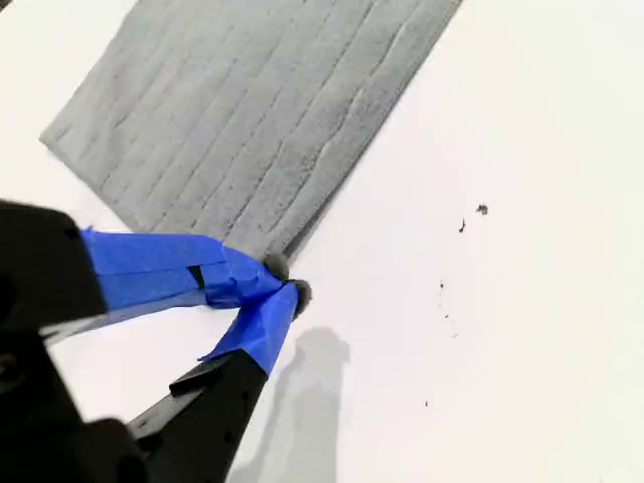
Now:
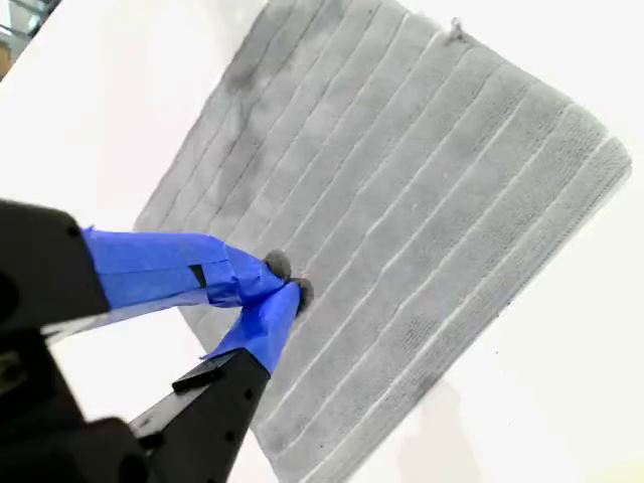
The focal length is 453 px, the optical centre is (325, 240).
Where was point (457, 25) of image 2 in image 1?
out of view
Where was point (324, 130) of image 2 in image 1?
out of view
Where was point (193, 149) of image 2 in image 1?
out of view
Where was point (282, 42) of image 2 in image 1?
out of view
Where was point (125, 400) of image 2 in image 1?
out of view
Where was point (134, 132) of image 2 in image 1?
out of view
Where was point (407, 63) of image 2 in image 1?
out of view
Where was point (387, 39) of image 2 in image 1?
out of view
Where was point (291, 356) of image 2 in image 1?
[159, 224]
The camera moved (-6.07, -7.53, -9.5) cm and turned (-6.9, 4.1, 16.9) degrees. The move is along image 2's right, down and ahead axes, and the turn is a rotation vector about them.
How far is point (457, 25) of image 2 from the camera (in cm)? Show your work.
In image 1: out of view, so can't triangulate
Estimated depth ≈ 24.3 cm
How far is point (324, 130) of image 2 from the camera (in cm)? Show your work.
In image 1: out of view, so can't triangulate
Estimated depth ≈ 27.3 cm
